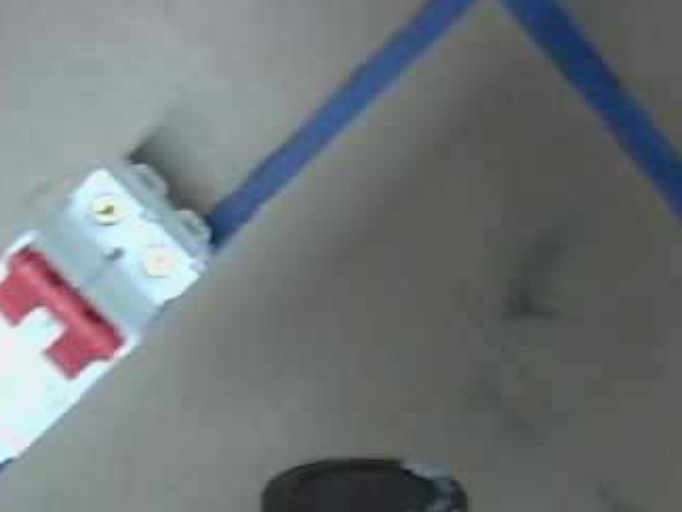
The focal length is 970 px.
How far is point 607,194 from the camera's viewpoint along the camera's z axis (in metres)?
0.286

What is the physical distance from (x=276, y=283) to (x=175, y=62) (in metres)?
0.068

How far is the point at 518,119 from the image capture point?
0.920 ft

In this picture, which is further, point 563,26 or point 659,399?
point 659,399

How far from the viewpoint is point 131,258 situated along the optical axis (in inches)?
9.62

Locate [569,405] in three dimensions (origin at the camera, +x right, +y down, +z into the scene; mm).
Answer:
(70, 46, 298)

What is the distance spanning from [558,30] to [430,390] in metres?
0.109

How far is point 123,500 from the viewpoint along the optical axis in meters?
0.298

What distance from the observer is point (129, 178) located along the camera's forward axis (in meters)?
0.257

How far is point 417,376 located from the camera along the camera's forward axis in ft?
0.965

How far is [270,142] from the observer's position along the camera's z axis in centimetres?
27.8

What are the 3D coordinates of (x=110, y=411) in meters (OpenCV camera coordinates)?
(-0.070, 0.047, 0.292)

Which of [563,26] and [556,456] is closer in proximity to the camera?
[563,26]

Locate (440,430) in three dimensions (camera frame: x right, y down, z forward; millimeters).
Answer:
(31, 54, 298)

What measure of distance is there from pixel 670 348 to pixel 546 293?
0.042m

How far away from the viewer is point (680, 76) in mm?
280

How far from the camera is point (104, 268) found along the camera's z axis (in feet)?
0.784

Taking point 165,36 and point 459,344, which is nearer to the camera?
point 165,36

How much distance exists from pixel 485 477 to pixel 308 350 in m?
0.069

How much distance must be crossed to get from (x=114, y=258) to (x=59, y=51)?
67 millimetres

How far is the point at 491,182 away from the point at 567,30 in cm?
4.5
